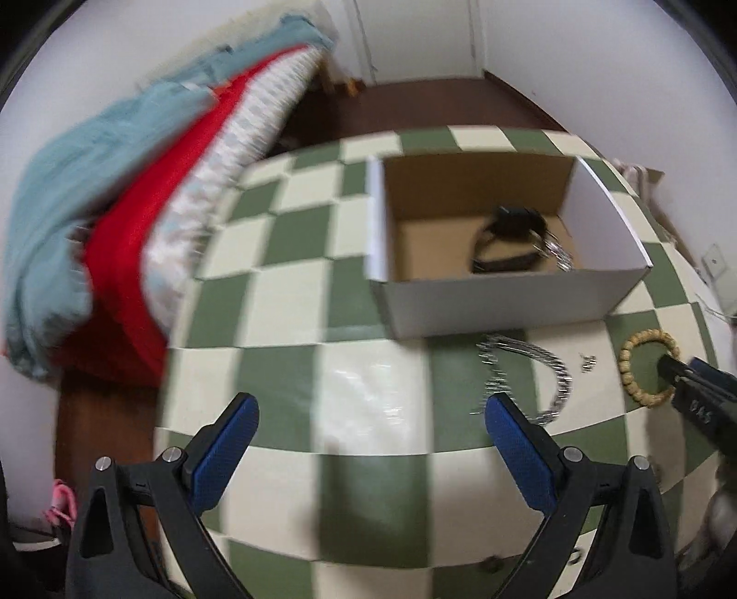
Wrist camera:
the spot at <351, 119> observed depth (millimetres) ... 1337
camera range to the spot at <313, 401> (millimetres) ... 186
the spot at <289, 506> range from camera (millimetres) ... 152
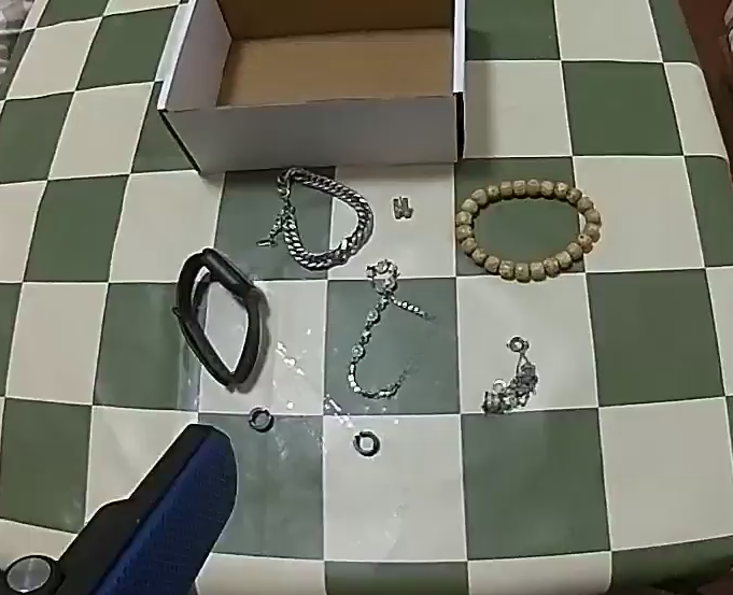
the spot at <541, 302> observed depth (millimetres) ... 370
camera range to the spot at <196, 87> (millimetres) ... 415
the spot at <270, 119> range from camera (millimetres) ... 374
